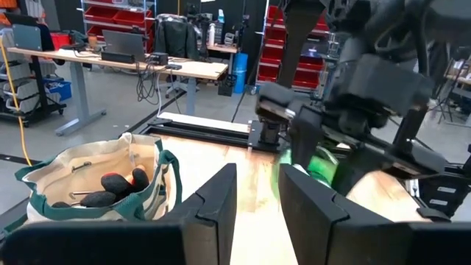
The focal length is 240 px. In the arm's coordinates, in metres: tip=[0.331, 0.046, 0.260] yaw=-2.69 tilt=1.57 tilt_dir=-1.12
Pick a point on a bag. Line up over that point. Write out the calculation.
Bag: pixel (69, 174)
Spot straight below the gripper: below the image
Error right in the image: about -0.234 m
Error up in the image: about 0.198 m
Image right, in the arm's axes = (cos(yaw), sin(yaw)) = (cos(-2.69), sin(-2.69)) = (-0.900, -0.436)
Image up, in the arm's axes = (-sin(yaw), cos(yaw)) = (0.436, -0.900)
Move = error right * image right + error up * image up = -0.234 * (-0.900, -0.436) + 0.198 * (0.436, -0.900) = (0.297, -0.076) m
New position = tip + move = (0.331, 0.046) + (0.297, -0.076) = (0.628, -0.030) m
Distance to move = sqrt(0.297^2 + (-0.076)^2) = 0.307 m
Lined up to begin with (within 0.02 m)? 0.307 >= 0.02, so no
